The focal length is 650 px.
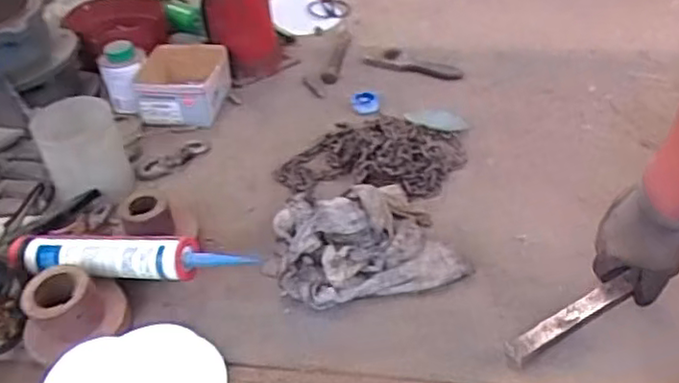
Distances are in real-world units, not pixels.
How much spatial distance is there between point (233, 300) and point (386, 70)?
64.9 cm

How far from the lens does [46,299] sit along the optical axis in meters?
0.785

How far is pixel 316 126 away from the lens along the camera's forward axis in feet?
3.875

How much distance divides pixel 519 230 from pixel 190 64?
2.431ft

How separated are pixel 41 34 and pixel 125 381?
688mm

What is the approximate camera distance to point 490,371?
738mm

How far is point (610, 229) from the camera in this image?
701 mm

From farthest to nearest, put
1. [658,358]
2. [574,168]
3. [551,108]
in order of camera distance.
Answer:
[551,108] → [574,168] → [658,358]

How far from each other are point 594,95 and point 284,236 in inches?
26.03

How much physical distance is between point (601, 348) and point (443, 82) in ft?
2.171

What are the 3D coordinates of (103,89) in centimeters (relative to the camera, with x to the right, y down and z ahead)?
(-45.4, -19.7, 125.8)

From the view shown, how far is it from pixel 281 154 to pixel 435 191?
0.304 m

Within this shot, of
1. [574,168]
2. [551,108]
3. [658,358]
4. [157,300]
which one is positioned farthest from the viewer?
[551,108]

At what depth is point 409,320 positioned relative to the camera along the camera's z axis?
2.620 ft

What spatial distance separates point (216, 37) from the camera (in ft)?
4.496

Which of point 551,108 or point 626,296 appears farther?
point 551,108

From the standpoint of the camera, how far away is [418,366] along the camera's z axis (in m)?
0.752

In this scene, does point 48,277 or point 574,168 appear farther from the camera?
point 574,168

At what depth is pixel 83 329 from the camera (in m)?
0.782

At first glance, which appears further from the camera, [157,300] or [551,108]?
[551,108]

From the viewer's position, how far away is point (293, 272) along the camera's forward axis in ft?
2.743

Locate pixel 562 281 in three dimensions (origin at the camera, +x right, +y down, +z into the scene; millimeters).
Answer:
(287, 116, 826)

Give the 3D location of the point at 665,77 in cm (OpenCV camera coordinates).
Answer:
(62.6, -22.0, 120.7)
